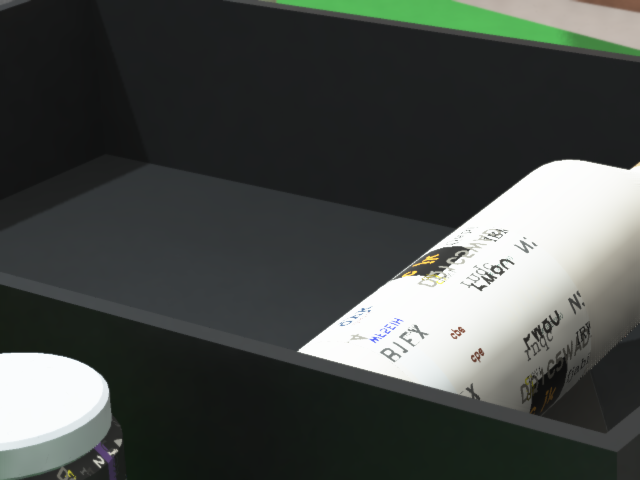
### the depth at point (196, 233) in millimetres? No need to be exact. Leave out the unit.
1190

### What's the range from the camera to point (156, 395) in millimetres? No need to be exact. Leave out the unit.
792

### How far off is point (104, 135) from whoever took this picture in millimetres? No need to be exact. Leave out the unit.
1326

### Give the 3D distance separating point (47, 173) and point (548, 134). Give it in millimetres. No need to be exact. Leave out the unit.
346

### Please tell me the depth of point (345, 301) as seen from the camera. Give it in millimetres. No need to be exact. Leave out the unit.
1086

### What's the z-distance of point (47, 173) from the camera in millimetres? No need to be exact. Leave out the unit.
1289

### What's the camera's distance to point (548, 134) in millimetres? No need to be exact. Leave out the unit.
1116

